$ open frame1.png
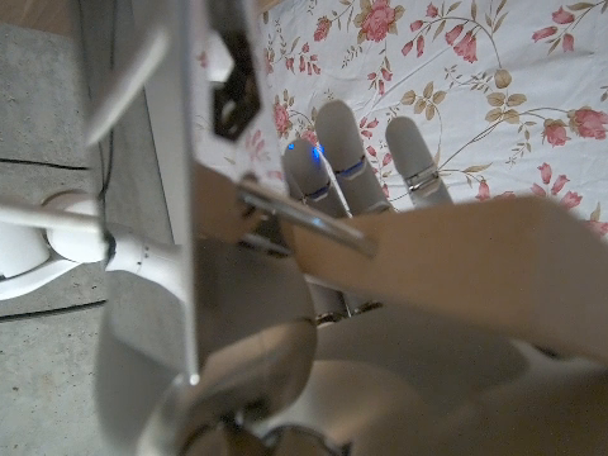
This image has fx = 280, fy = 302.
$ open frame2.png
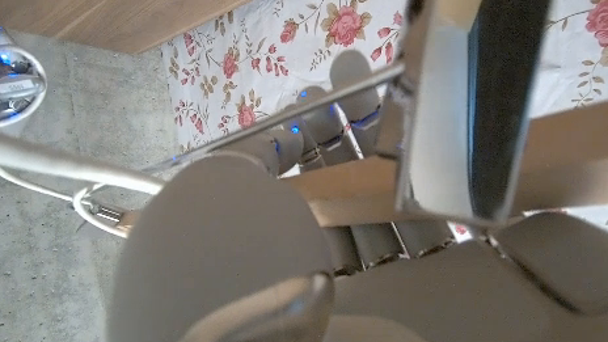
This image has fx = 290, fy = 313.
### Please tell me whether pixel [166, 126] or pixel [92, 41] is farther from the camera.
pixel [166, 126]

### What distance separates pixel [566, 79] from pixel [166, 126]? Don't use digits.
eight hundred ninety-five millimetres

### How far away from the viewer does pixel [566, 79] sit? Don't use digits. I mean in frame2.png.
three hundred ten millimetres

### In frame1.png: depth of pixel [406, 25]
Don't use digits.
four hundred fifty-four millimetres

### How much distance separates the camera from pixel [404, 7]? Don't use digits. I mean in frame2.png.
four hundred twenty-one millimetres

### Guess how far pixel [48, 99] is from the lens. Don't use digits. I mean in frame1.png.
six hundred sixty-six millimetres

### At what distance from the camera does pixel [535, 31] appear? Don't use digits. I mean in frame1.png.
three hundred fifty-one millimetres

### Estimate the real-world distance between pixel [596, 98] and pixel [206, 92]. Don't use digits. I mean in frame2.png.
seven hundred twenty-one millimetres

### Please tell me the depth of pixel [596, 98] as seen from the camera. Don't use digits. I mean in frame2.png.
two hundred ninety-six millimetres

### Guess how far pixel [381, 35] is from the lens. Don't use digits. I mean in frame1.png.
four hundred eighty-five millimetres

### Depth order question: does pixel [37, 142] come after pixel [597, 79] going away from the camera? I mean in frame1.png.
yes

